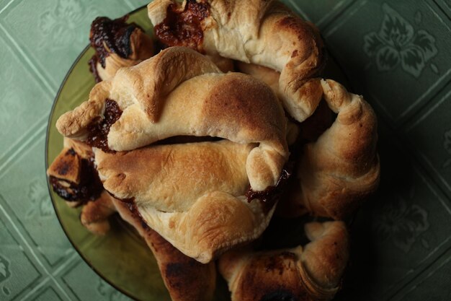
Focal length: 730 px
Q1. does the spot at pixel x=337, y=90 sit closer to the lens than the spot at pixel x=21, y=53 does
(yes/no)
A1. Yes

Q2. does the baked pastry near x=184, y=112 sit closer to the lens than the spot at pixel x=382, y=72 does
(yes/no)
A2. Yes

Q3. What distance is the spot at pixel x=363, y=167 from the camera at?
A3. Approx. 432 millimetres

